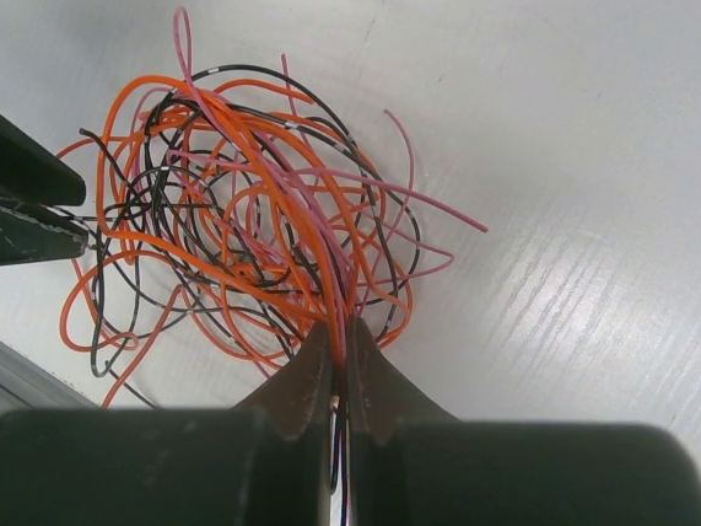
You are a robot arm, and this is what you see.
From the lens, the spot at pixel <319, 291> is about 0.170 m away.
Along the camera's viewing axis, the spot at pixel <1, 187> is 0.141 m out.
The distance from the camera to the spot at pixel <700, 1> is 0.166 m.
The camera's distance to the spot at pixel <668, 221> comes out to 0.169 m.
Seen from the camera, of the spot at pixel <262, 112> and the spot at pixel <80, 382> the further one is the spot at pixel <80, 382>.
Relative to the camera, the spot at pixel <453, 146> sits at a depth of 0.184 m.
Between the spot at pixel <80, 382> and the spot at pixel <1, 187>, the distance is 0.120 m.
